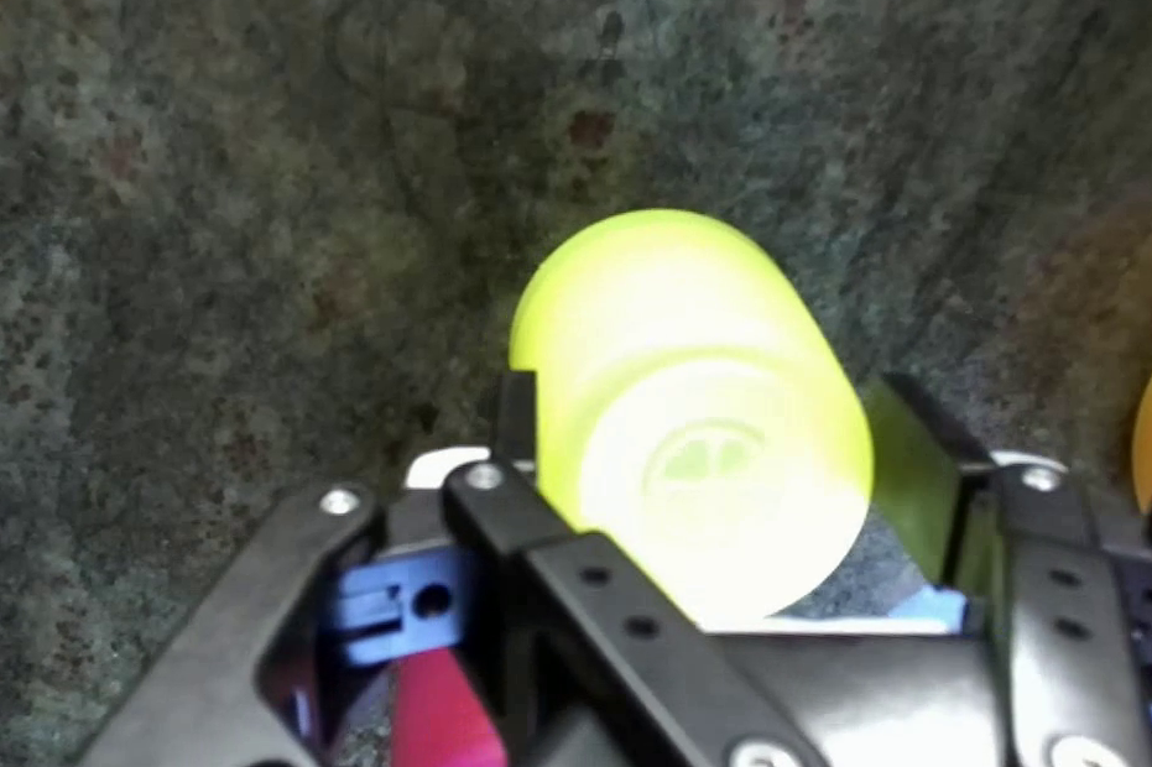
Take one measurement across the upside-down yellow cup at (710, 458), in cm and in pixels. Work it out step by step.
Real size ≈ 9.0 cm
Endpoints: (571, 238), (799, 599)
Size in pixels = √((799 − 571)² + (599 − 238)²) = 427 px
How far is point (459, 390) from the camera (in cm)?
23.7
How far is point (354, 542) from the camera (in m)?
0.108
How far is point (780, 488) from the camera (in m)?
0.154
